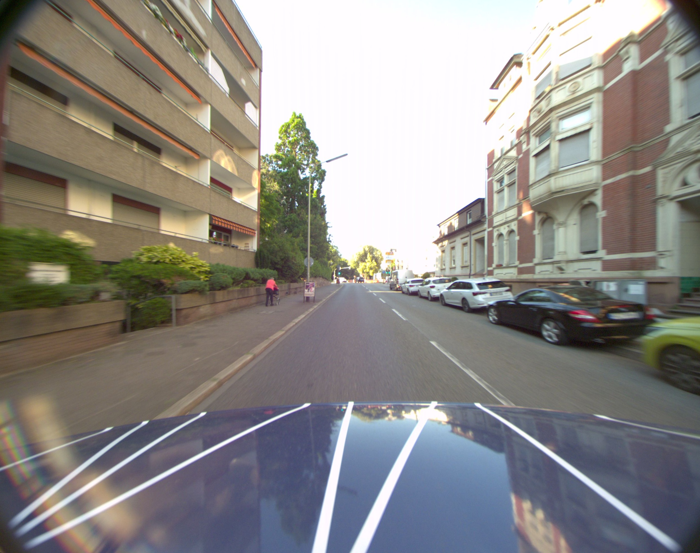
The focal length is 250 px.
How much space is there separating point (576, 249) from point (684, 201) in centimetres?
356

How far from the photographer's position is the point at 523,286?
46.4 ft

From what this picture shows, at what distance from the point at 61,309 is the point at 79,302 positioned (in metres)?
0.25

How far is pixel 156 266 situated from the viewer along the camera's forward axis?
747 cm

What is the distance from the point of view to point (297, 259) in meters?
20.1

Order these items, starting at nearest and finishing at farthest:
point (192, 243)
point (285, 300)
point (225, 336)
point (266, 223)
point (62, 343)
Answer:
point (62, 343), point (225, 336), point (192, 243), point (285, 300), point (266, 223)

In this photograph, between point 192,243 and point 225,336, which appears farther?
point 192,243

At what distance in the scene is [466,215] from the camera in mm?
22876

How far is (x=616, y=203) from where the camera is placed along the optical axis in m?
9.15

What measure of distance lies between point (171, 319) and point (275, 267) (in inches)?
457

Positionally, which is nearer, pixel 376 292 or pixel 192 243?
pixel 192 243

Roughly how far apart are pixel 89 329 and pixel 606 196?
16.1 m

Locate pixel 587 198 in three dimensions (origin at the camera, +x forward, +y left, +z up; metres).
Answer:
(10.27, -9.86, 3.39)

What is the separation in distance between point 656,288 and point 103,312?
15322 millimetres

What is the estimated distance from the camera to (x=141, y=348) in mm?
5412

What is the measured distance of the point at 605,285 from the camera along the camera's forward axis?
8103 millimetres

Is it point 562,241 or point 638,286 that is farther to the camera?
point 562,241

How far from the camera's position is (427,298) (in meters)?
18.4

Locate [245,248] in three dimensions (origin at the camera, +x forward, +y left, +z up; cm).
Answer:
(1659, 713, 210)

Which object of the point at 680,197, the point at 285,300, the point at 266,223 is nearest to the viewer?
the point at 680,197

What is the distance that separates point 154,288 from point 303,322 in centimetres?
469

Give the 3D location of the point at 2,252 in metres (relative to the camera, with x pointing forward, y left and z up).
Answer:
(3.81, 5.41, 0.42)

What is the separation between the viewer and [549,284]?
12.2 meters
